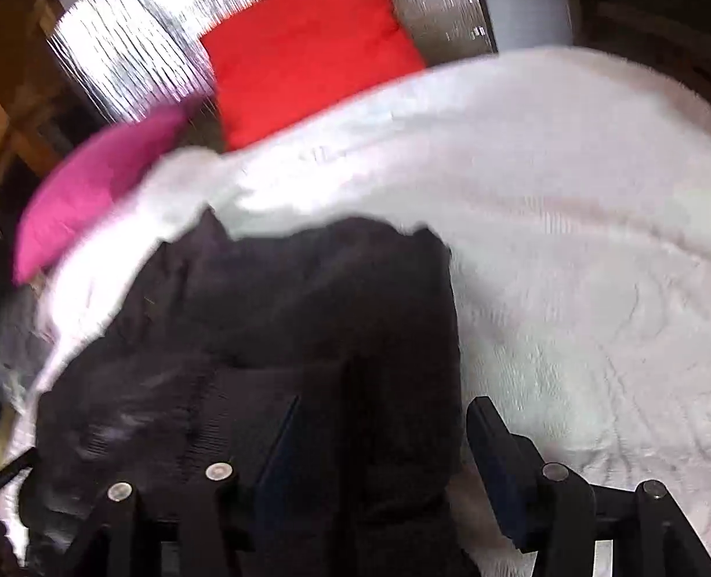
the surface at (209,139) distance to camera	68.9 centimetres
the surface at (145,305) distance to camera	29.6 centimetres
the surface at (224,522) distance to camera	5.8 centimetres
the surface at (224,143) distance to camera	62.3 centimetres
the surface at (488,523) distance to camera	10.8 centimetres
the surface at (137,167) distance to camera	49.6 centimetres
